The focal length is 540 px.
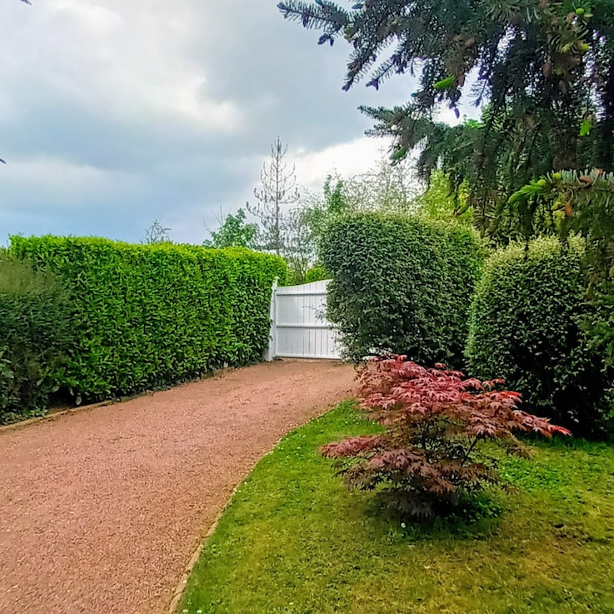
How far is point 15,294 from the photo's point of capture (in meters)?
6.54

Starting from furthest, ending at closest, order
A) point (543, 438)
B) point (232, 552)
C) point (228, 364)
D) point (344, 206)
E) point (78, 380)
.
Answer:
point (344, 206) → point (228, 364) → point (78, 380) → point (543, 438) → point (232, 552)

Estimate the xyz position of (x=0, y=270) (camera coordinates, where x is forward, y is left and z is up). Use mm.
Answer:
(6629, 3887, 461)

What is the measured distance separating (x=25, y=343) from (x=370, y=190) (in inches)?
552

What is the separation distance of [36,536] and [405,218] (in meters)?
5.08

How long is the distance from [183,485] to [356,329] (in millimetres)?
2850

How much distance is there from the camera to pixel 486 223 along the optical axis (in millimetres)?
2048

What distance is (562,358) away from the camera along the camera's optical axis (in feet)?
15.4

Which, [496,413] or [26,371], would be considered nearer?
[496,413]

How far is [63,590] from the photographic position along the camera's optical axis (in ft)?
9.74

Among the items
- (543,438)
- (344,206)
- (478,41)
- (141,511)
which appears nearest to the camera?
(478,41)

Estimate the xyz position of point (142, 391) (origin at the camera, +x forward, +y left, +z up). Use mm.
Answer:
(8231, 2570, -1327)

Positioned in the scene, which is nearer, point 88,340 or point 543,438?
point 543,438

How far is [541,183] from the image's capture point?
1.29 m

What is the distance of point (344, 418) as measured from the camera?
588 centimetres

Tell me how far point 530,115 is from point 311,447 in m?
3.93

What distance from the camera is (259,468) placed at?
4611 mm

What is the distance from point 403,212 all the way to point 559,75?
5526 mm

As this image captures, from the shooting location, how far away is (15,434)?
5.96m

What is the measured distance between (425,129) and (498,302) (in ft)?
11.4

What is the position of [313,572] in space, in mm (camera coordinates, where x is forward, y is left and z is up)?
(2856, -30, -1424)

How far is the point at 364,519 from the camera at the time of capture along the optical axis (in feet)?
11.1

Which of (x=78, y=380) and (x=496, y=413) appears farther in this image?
(x=78, y=380)
